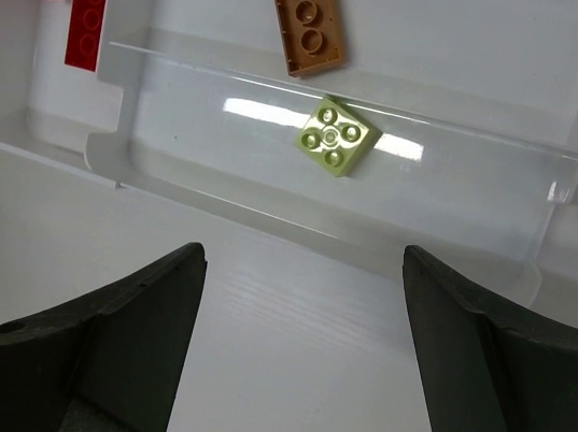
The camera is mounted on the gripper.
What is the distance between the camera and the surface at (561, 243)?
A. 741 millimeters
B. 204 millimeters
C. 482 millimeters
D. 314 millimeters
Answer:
B. 204 millimeters
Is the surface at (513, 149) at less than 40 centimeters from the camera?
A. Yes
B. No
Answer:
A. Yes
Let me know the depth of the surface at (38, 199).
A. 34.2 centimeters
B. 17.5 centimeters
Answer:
A. 34.2 centimeters
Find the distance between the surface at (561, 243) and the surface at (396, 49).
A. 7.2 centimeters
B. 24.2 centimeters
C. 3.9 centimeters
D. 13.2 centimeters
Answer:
D. 13.2 centimeters
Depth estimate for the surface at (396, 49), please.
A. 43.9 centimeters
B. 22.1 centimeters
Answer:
B. 22.1 centimeters
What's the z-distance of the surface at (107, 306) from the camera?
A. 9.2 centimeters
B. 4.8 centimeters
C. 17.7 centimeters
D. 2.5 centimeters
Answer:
A. 9.2 centimeters
